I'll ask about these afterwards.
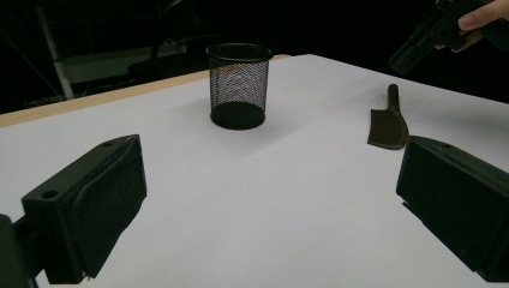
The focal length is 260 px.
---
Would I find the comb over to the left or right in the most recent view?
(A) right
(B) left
(A)
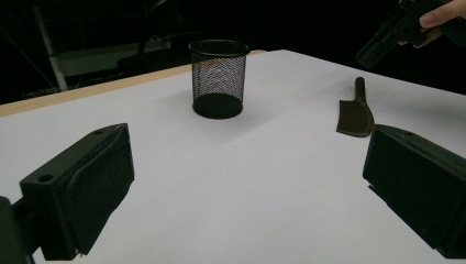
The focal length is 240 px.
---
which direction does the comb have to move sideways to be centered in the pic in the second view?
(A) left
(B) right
(A)
